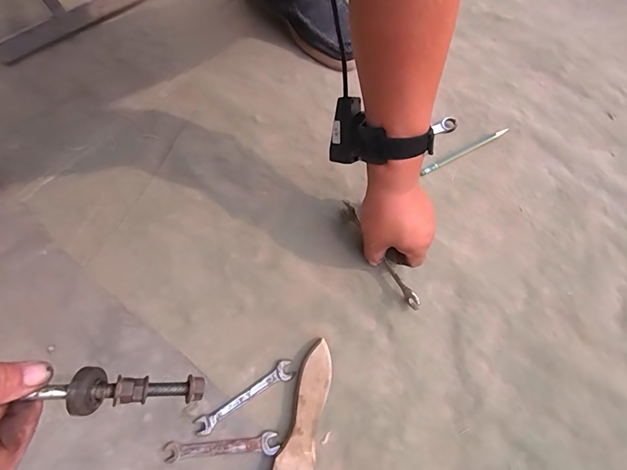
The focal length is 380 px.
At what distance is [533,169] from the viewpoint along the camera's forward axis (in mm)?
523

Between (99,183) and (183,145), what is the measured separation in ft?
0.399

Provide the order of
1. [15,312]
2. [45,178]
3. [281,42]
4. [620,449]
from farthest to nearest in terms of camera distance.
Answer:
1. [281,42]
2. [45,178]
3. [15,312]
4. [620,449]

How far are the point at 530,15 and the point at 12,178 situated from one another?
0.835 m

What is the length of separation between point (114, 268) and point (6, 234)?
148 mm

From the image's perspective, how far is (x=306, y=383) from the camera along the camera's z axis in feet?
1.431

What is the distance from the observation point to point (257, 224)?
1.681ft

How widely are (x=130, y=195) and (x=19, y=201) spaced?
139 millimetres

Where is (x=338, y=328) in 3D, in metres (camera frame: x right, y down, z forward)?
(0.031, 0.111, 0.466)

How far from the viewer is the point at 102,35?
2.080 ft

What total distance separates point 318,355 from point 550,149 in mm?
433

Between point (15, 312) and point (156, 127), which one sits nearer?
point (15, 312)

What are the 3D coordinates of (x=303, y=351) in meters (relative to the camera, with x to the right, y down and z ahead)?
(-0.009, 0.135, 0.459)

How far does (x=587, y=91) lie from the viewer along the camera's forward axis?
1.837 feet

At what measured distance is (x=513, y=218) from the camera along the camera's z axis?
50.2 centimetres

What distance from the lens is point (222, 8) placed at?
0.642 meters

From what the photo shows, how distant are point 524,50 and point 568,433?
1.813 ft

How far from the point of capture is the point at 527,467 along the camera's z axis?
408mm

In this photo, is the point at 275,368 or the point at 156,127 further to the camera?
the point at 156,127

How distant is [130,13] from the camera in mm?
650

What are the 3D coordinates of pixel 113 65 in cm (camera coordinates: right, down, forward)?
(-31.8, -27.4, 61.1)

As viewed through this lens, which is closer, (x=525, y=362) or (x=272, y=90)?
(x=525, y=362)

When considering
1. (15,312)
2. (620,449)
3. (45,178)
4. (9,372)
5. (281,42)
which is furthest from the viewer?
(281,42)
